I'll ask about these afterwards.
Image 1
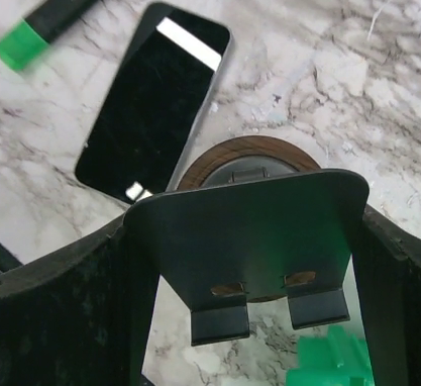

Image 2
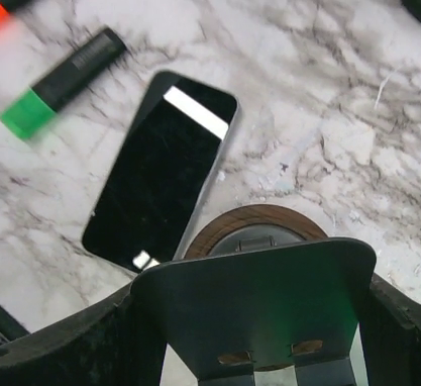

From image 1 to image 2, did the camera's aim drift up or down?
up

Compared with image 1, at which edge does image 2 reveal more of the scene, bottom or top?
top

